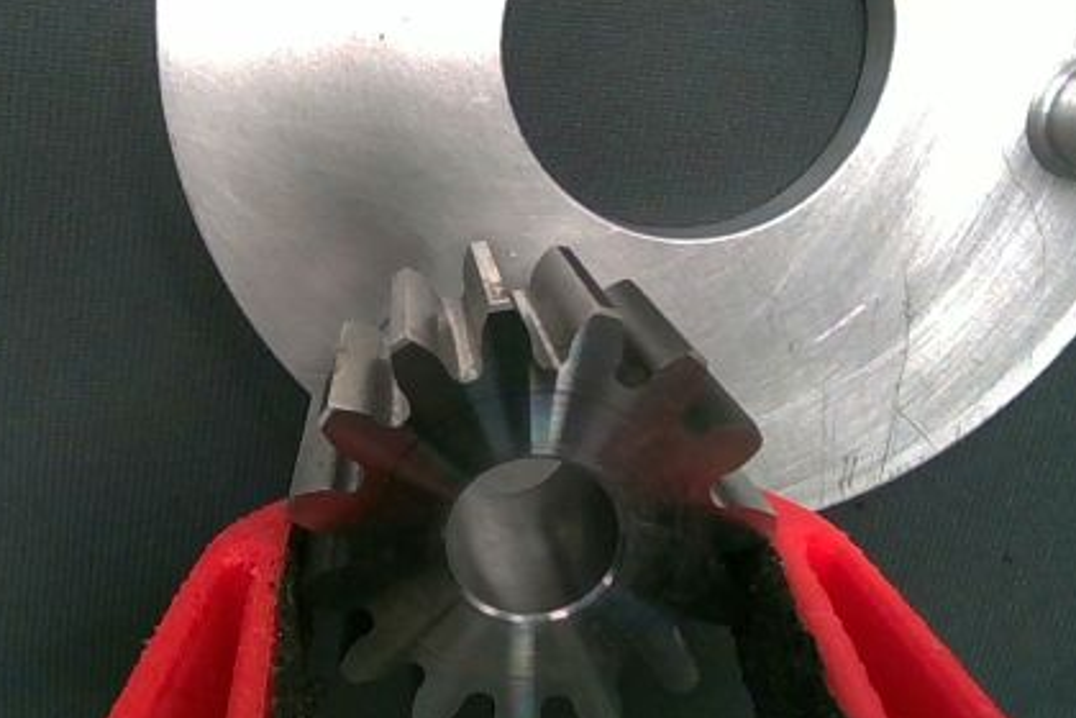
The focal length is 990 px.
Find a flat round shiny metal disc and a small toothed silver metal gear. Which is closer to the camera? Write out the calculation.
Flat round shiny metal disc: pixel (367, 98), depth ≈ 12.0 cm
Small toothed silver metal gear: pixel (526, 493), depth ≈ 9.1 cm
Comparison: 9.1 < 12.0
Answer: small toothed silver metal gear
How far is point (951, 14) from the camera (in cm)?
12.0
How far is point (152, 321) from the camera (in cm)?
13.1
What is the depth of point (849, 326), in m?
0.131
